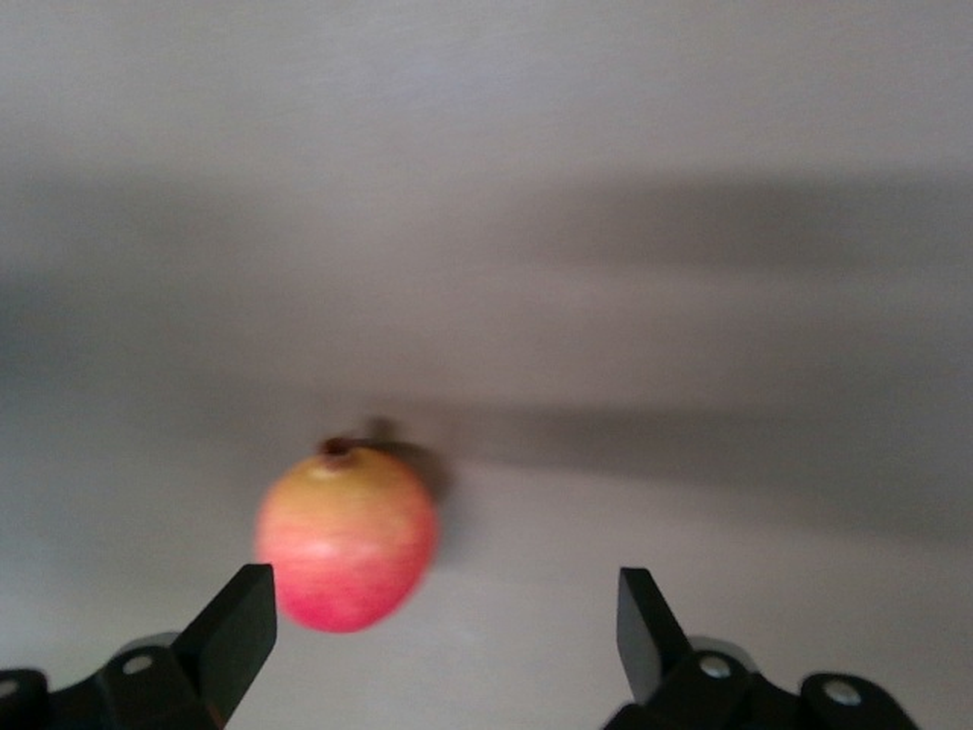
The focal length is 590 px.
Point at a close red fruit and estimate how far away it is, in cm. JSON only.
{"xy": [345, 523], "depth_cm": 22.5}
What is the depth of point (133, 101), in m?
0.240
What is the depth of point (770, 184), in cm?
20.8
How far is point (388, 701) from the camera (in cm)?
36.0
